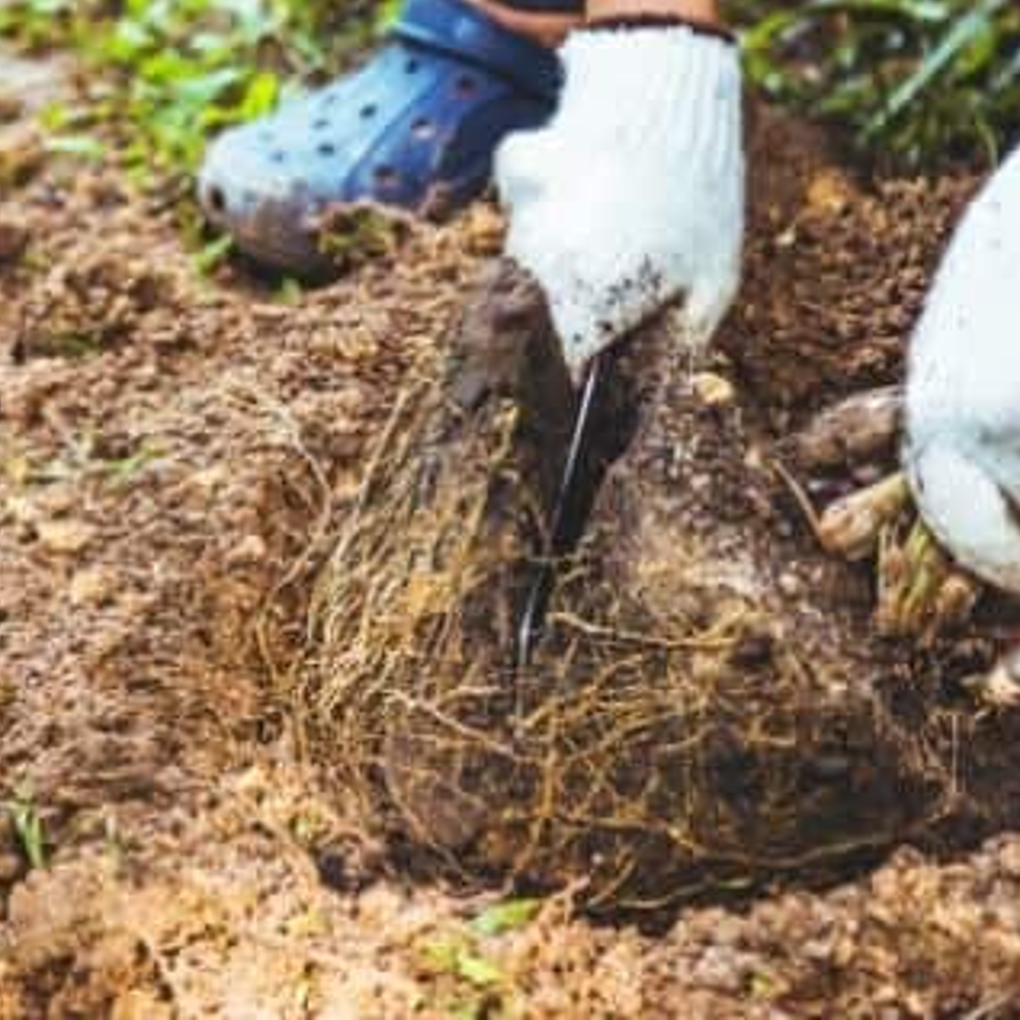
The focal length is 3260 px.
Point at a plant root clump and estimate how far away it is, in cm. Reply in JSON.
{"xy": [636, 643], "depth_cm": 110.6}
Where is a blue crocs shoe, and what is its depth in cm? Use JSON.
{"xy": [380, 133], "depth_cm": 140.4}
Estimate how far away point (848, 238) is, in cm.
127.2
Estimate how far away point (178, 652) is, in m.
1.14
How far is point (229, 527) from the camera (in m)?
1.17
